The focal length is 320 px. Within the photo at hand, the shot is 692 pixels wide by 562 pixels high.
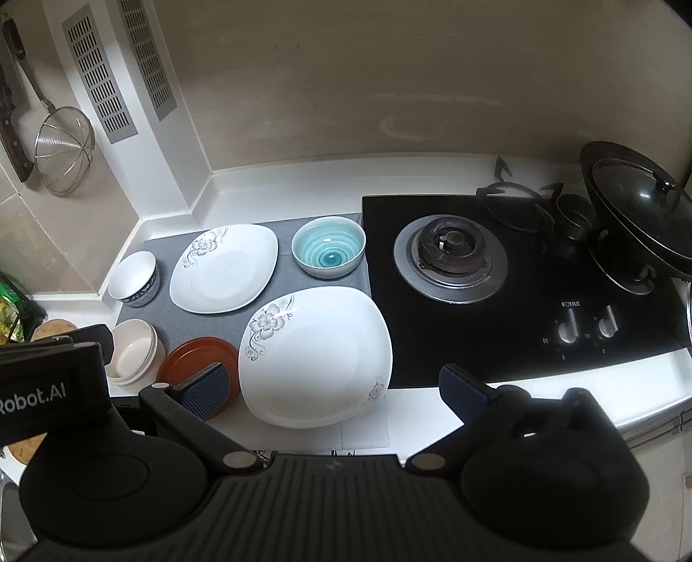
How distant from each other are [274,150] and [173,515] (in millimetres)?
724

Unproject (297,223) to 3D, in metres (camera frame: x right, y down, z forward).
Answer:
(-0.090, -0.135, 0.621)

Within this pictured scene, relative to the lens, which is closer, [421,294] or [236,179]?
[421,294]

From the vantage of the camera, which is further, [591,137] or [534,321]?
[591,137]

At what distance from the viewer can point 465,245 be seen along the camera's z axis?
50.5 cm

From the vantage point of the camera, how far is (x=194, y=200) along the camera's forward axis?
25.05 inches

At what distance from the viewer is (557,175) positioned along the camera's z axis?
0.63 m

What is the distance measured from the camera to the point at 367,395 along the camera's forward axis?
38.2 cm

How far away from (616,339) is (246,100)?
2.753 feet

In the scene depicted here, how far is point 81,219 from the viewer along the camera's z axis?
1.462ft

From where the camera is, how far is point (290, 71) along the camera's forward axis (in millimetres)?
510

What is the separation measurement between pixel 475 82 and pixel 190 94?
59.2cm

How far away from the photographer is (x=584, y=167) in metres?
0.45

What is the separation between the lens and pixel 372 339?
43.8 centimetres

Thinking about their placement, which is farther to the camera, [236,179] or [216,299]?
[236,179]

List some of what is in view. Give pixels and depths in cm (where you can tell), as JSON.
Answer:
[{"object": "brown plate", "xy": [191, 362], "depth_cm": 45.2}, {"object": "blue-rimmed white bowl", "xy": [134, 278], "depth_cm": 51.5}, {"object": "lidded wok", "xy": [635, 211]}, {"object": "teal bowl", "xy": [329, 253], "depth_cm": 55.7}, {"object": "black gas hob", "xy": [518, 276], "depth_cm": 49.8}]

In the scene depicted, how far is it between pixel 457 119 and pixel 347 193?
11.55 inches

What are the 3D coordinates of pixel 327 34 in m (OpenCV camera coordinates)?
(-0.029, -0.472, 0.449)
